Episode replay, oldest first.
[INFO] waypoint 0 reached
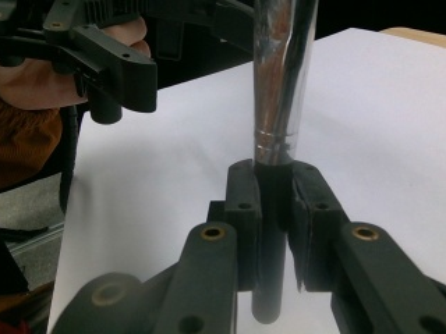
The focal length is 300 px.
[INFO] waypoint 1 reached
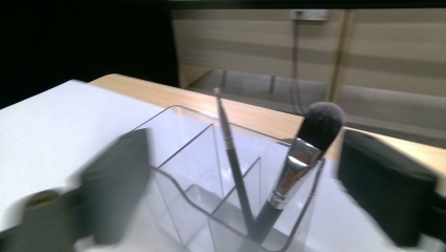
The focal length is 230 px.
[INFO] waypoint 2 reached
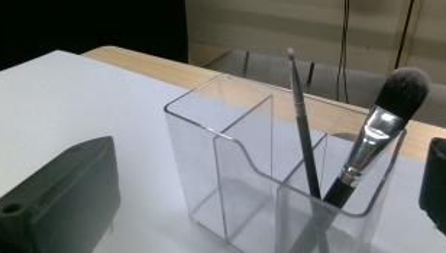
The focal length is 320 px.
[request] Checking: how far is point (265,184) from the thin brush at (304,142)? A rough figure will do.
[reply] about 32 millimeters
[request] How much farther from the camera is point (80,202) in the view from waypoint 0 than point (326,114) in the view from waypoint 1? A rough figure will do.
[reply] 186 millimeters
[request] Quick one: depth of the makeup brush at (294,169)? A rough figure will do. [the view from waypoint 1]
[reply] about 132 millimeters
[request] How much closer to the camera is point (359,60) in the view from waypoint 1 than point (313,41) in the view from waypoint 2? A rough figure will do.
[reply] 238 millimeters
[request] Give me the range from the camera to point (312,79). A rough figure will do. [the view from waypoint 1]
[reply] about 1323 millimeters
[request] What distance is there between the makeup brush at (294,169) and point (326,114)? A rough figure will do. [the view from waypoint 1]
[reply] about 35 millimeters
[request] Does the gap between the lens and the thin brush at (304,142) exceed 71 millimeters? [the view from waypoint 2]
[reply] yes
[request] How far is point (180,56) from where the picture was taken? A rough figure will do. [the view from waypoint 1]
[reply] about 1729 millimeters
